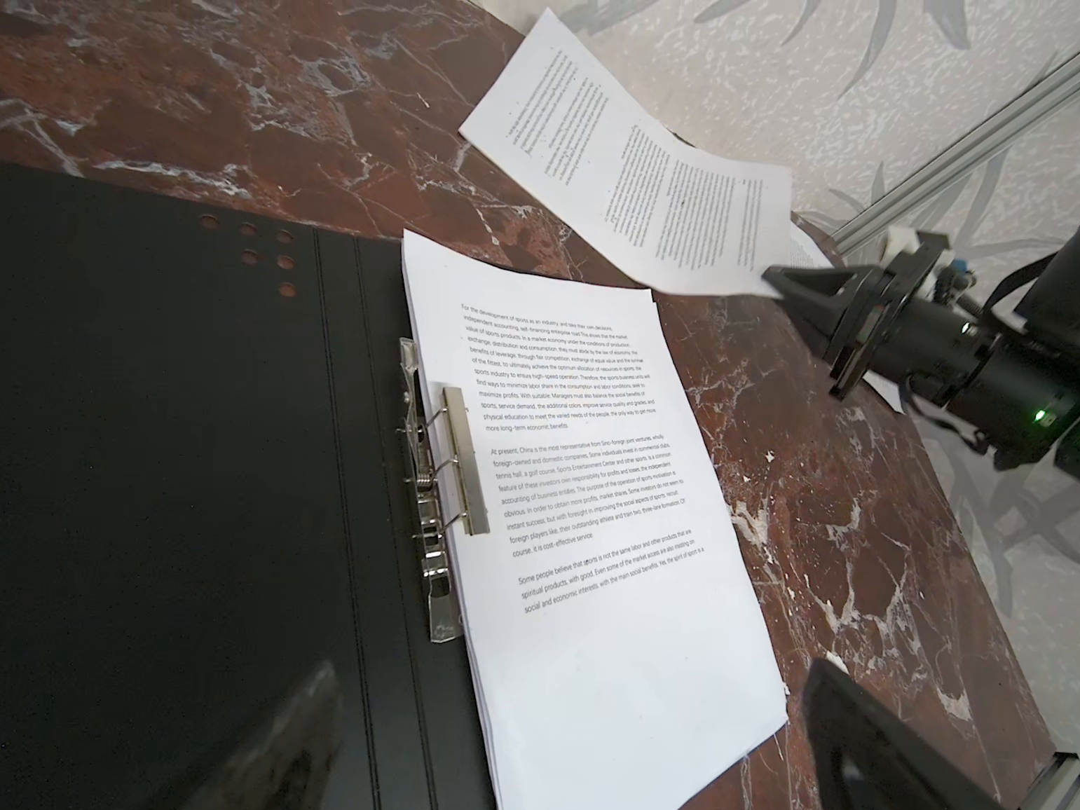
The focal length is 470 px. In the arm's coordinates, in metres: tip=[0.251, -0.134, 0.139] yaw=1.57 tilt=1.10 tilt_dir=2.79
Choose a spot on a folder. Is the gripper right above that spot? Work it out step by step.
Folder: pixel (117, 436)
Going straight down, the gripper lands at: (379, 704)
Error right in the image ≈ -0.109 m
Error up in the image ≈ 0.079 m
Image right, in the arm's axes = (cos(yaw), sin(yaw)) = (cos(1.57), sin(1.57)) = (0.001, 1.000)
Image up, in the arm's axes = (-sin(yaw), cos(yaw)) = (-1.000, 0.001)
Move = error right · image right + error up · image up = -0.109 · (0.001, 1.000) + 0.079 · (-1.000, 0.001) = (-0.079, -0.109) m
Target = tip + move = (0.251, -0.134) + (-0.079, -0.109) = (0.172, -0.243) m
Distance to move = √((-0.079)² + (-0.109)²) = 0.135 m
Lined up (within 0.02 m)? 0.135 ≥ 0.02, so no
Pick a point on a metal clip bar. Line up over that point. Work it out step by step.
Metal clip bar: pixel (464, 460)
Going straight down, the gripper lands at: (379, 704)
Error right in the image ≈ 0.014 m
Error up in the image ≈ 0.092 m
Image right, in the arm's axes = (cos(yaw), sin(yaw)) = (cos(1.57), sin(1.57)) = (0.001, 1.000)
Image up, in the arm's axes = (-sin(yaw), cos(yaw)) = (-1.000, 0.001)
Move = error right · image right + error up · image up = 0.014 · (0.001, 1.000) + 0.092 · (-1.000, 0.001) = (-0.092, 0.014) m
Target = tip + move = (0.251, -0.134) + (-0.092, 0.014) = (0.159, -0.120) m
Distance to move = √((-0.092)² + 0.014²) = 0.093 m
Already lined up (within 0.02 m)? 0.093 ≥ 0.02, so no
